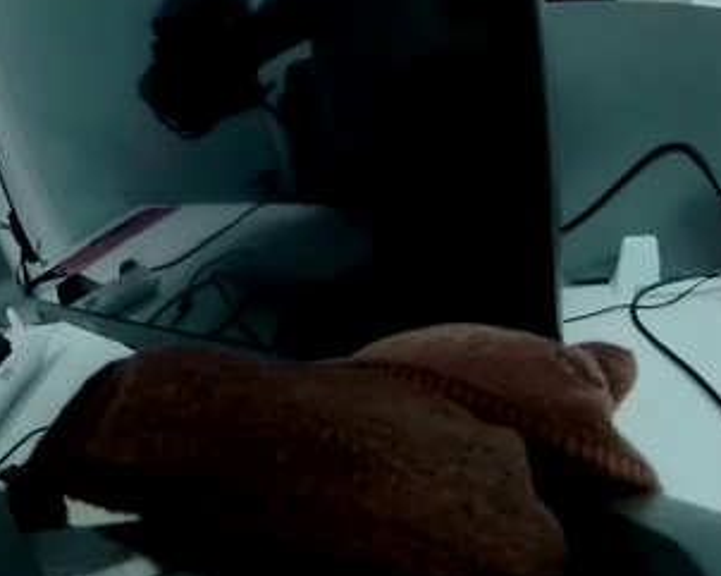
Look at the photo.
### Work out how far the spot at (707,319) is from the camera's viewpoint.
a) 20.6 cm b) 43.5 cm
a) 20.6 cm

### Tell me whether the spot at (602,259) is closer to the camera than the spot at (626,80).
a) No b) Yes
a) No

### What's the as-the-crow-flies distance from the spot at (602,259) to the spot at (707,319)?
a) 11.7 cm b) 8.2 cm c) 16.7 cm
a) 11.7 cm

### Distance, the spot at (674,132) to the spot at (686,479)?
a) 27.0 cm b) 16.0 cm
a) 27.0 cm

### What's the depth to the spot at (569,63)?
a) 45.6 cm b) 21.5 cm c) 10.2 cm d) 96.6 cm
b) 21.5 cm

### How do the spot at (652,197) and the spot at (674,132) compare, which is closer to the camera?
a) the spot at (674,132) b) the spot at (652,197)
a) the spot at (674,132)

